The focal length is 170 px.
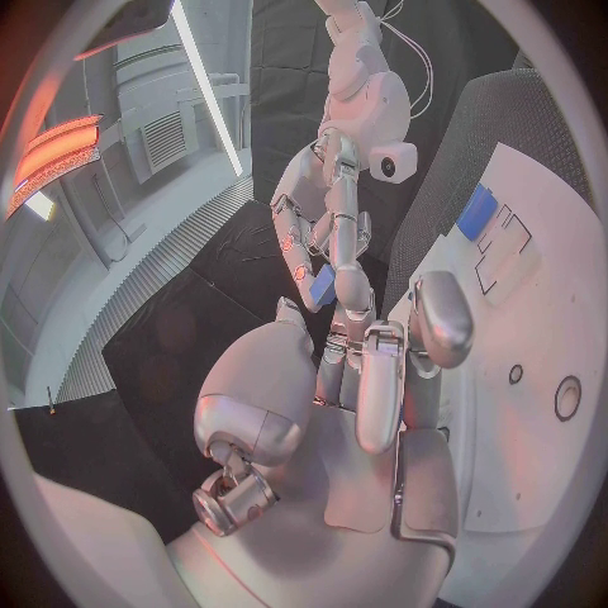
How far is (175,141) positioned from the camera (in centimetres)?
122.8

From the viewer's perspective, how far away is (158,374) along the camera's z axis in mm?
654

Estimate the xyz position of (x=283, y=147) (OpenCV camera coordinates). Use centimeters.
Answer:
(-15.3, -84.7, 96.1)

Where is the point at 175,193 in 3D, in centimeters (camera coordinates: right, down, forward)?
(-140.5, -96.3, 137.5)

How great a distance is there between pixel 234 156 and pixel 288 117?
913 mm

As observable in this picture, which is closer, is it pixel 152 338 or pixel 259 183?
pixel 152 338

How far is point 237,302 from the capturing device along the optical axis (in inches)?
39.26

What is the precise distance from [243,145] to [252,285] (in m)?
2.006

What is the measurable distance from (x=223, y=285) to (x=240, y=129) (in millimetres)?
1989

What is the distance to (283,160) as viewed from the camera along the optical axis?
3.383 ft

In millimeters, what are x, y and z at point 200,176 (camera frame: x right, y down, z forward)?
(-1217, -1188, 1549)

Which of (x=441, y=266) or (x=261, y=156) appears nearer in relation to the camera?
(x=441, y=266)

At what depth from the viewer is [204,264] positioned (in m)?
1.078

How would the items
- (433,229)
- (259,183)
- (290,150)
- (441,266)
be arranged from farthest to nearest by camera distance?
(259,183) > (290,150) > (433,229) > (441,266)

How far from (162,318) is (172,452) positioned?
1.995 ft

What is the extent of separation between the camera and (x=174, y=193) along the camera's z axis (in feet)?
4.508

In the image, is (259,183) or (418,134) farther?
(259,183)

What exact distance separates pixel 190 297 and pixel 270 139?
996 millimetres

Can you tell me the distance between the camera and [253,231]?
4.171ft

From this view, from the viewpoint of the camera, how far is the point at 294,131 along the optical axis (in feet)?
2.794

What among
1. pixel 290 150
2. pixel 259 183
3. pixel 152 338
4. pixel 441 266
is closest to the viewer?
pixel 441 266

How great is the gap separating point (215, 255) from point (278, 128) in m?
0.826

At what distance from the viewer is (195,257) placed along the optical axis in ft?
3.568
